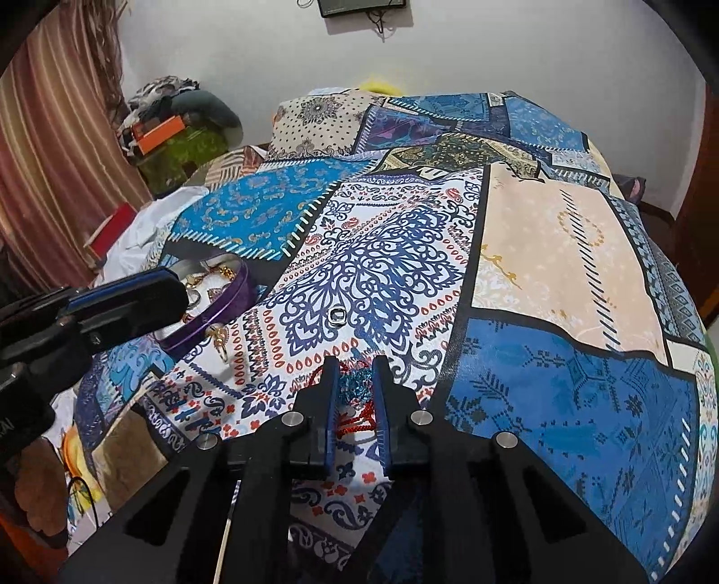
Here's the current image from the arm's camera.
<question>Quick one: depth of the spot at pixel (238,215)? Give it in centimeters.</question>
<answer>31.4 centimeters</answer>
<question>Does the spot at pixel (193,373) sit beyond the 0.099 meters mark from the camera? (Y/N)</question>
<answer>Y</answer>
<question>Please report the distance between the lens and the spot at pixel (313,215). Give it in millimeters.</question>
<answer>274 millimeters</answer>
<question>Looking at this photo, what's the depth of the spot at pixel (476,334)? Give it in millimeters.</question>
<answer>125 millimeters</answer>
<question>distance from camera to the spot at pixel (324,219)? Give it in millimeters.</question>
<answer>271 millimeters</answer>
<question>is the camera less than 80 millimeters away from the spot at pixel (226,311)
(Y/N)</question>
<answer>N</answer>
